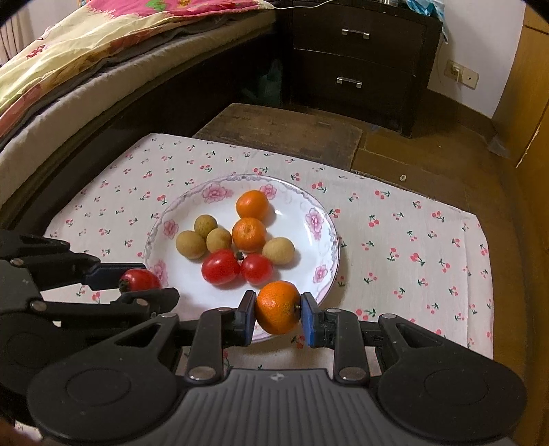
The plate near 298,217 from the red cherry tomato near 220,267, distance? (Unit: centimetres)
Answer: 10.0 centimetres
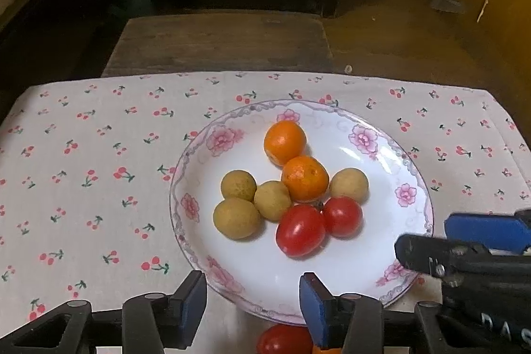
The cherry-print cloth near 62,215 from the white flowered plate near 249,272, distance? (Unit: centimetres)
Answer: 15.4 centimetres
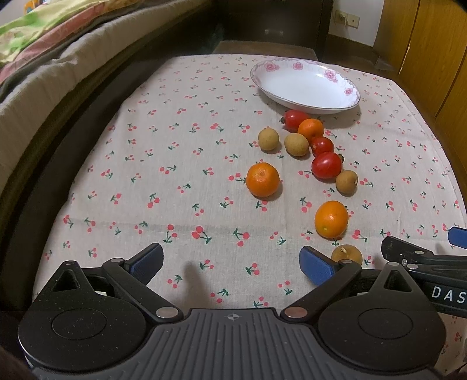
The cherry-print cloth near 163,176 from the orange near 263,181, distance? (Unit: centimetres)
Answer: 11.3 centimetres
